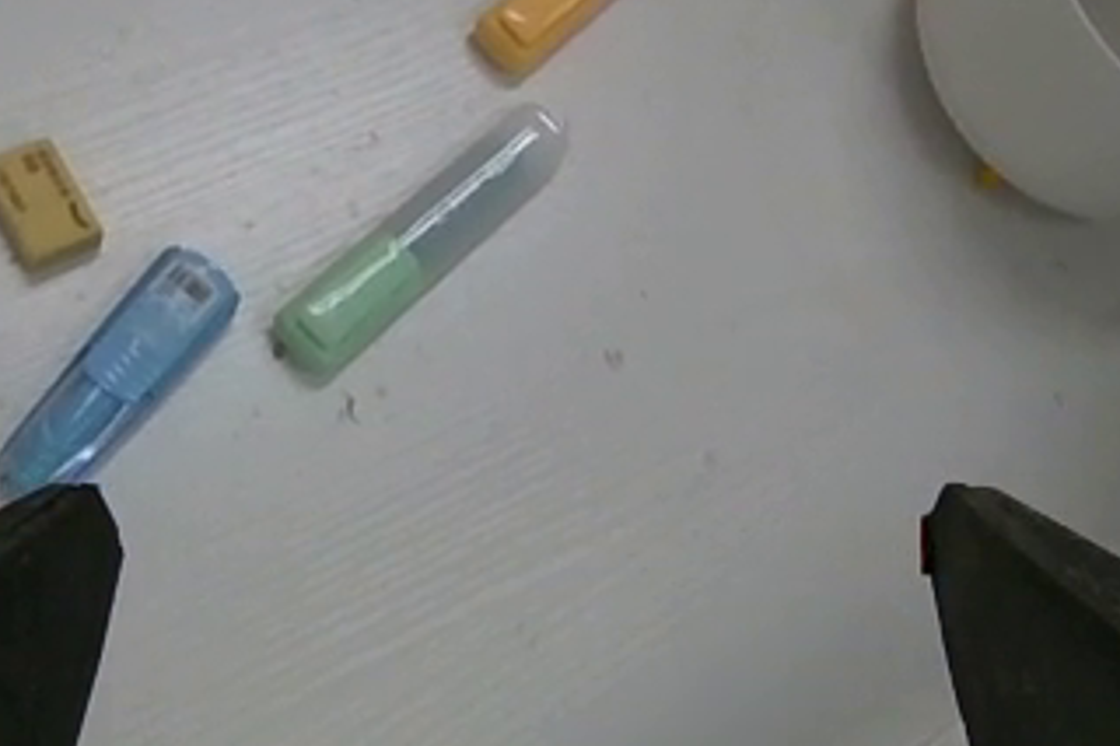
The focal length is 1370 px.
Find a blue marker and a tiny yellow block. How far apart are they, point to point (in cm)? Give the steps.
Blue marker: at (180, 309), depth ≈ 38.9 cm
Tiny yellow block: at (29, 194), depth ≈ 38.5 cm
Difference across the image ≈ 5.3 cm
Depth difference = 38.9 - 38.5 = 0.4 cm
Straight-line distance = √(difference across the image² + depth difference²) = √(5.3² + 0.4²) = 5.3 cm
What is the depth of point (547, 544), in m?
0.422
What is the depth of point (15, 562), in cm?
12.5
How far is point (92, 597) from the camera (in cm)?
14.4
